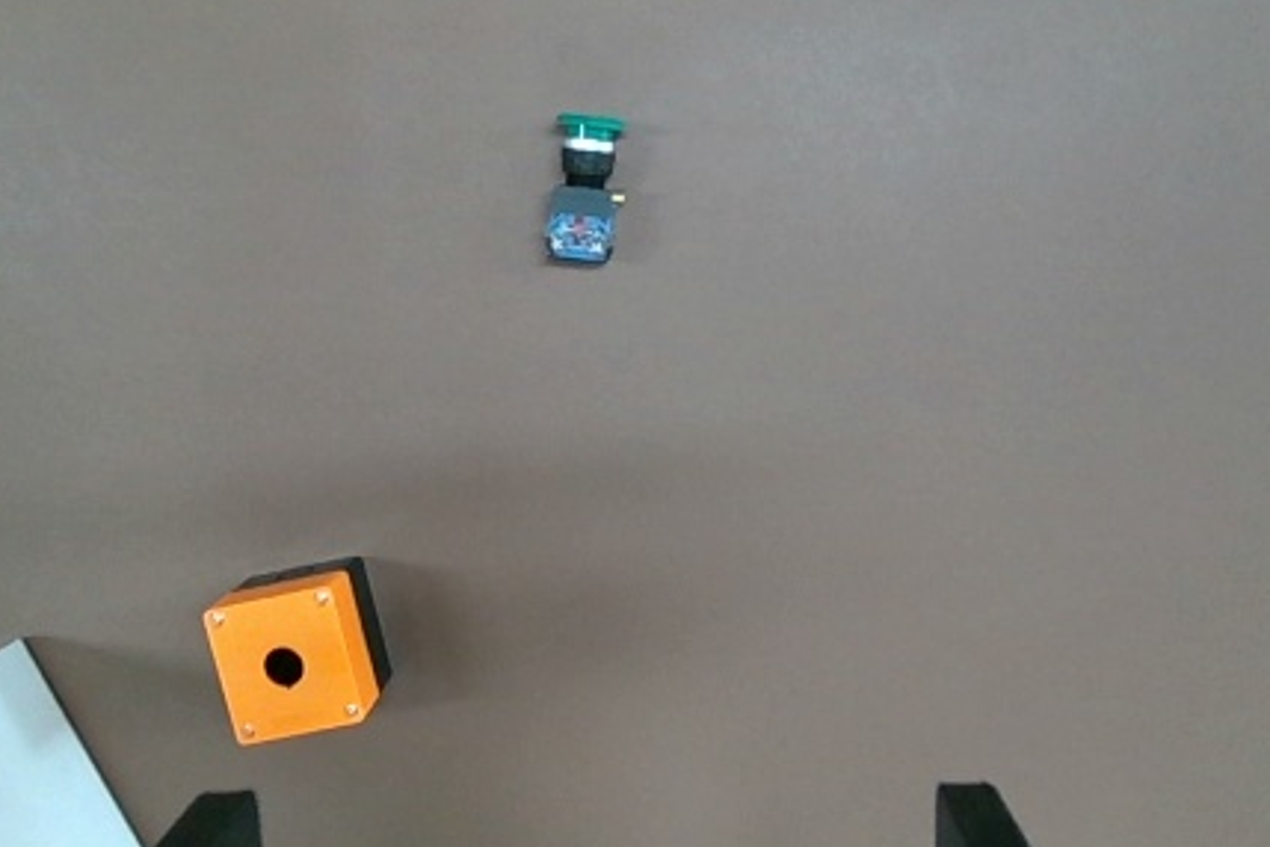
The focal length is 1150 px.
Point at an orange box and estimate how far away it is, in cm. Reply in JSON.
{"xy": [297, 644], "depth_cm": 61.1}
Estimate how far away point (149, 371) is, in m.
0.66
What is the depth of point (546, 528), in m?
0.67
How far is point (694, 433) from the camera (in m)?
0.66
